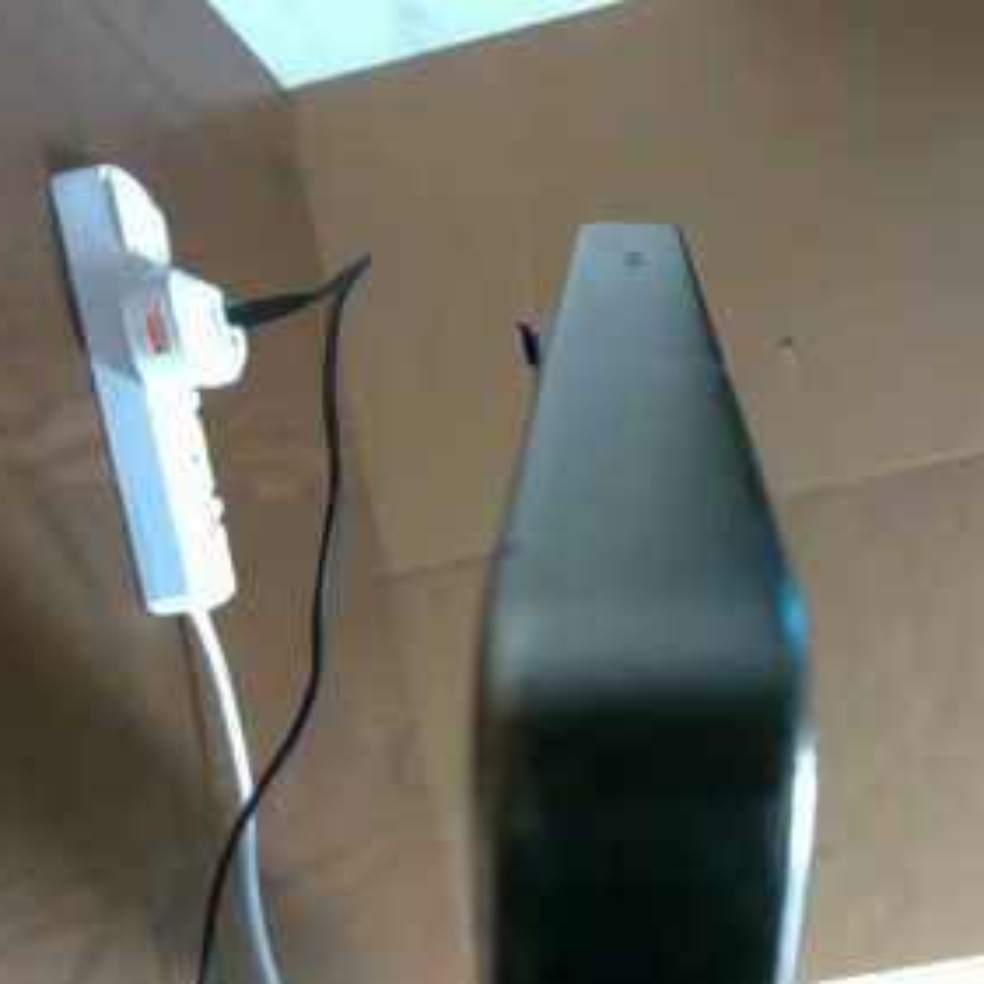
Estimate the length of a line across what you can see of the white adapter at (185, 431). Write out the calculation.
True size ≈ 20.3 cm
Edges: (125, 173), (225, 599)
Apparent size = √((225 − 125)² + (599 − 173)²) = 438 px
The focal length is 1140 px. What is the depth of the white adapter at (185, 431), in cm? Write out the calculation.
Distance = focal length × true size / apparent size = 1140 × 20.3 / 438 = 52.8 cm
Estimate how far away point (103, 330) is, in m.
0.512
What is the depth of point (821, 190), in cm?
92.1
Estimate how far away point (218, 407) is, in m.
0.664
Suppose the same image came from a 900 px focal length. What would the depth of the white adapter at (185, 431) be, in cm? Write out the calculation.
Distance = focal length × true size / apparent size = 900 × 20.3 / 438 = 41.7 cm
